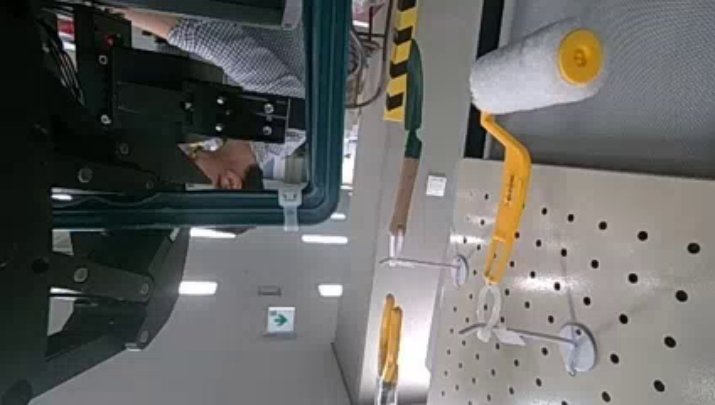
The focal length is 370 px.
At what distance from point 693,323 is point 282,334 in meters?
3.87

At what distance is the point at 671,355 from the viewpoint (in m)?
0.22

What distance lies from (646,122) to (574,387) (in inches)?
8.20

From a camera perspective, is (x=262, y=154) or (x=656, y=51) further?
(x=262, y=154)

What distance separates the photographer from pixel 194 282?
3.80 metres

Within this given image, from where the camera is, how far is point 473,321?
1.355 feet

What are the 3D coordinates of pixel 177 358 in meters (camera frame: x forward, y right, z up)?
(3.430, -1.716, -1.435)

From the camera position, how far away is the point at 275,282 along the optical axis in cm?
396.8

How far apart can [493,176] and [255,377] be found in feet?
12.03

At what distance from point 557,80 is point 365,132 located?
2914 mm

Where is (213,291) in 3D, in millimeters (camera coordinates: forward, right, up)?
(3809, -1528, -881)

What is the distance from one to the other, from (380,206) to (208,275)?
7.572ft

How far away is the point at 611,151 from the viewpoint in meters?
0.29

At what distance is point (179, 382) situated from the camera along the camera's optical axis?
3.33 meters

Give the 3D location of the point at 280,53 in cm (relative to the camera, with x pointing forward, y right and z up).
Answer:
(99.8, -21.6, 42.1)

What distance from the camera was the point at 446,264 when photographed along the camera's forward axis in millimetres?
461

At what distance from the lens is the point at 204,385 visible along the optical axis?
335.8 centimetres

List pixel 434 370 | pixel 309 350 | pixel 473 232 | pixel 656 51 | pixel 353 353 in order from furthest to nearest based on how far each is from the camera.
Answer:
pixel 309 350, pixel 353 353, pixel 434 370, pixel 473 232, pixel 656 51

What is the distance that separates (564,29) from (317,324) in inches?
154.63

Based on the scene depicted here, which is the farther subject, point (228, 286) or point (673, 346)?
point (228, 286)

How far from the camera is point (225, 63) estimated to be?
0.88m

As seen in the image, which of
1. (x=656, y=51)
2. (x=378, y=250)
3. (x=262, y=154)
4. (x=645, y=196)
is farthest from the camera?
(x=378, y=250)

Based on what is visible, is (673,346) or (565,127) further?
(565,127)
